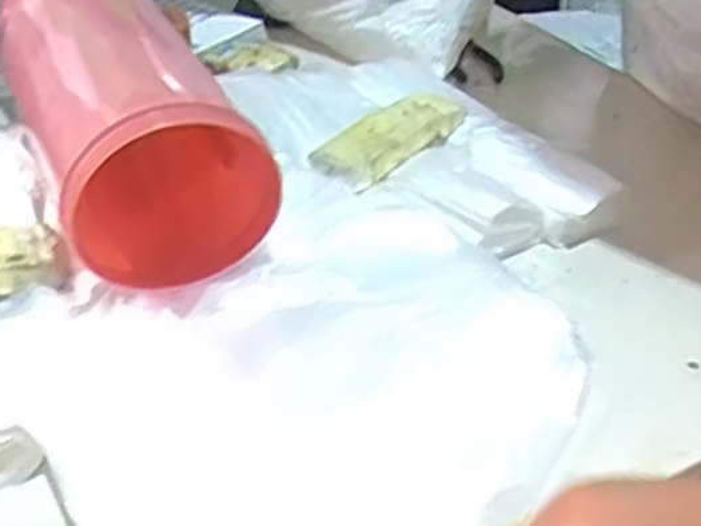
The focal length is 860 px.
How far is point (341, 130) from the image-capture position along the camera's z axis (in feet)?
2.781

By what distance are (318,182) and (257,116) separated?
11.0 centimetres

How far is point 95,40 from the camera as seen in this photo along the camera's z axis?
65.3 centimetres

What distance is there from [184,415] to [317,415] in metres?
0.093

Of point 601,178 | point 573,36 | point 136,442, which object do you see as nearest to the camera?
point 136,442

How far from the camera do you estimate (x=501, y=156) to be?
840 millimetres

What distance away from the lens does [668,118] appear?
1.050 meters

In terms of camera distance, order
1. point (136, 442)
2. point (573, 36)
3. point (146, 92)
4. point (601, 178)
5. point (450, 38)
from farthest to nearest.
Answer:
point (573, 36), point (450, 38), point (601, 178), point (146, 92), point (136, 442)

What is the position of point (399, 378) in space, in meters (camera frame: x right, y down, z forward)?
(0.036, 0.084, 0.627)

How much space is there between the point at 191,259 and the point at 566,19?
143.4 centimetres

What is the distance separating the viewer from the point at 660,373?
64.9cm

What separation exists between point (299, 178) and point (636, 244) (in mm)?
343

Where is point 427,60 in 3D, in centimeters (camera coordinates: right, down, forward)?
(9.6, -25.0, 106.0)

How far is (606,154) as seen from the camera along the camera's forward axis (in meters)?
1.152

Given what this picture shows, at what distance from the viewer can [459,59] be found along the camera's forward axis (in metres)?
1.128

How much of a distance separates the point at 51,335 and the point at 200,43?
1.812ft

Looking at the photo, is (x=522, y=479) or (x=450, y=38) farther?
(x=450, y=38)

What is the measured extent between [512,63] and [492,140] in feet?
1.364

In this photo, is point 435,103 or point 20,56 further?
point 435,103

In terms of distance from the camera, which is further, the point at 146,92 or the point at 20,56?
the point at 20,56

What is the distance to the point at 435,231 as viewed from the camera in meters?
0.743

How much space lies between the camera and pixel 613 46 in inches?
72.26

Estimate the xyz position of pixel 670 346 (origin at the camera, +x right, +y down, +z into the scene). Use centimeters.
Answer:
(25.2, 6.6, 67.3)
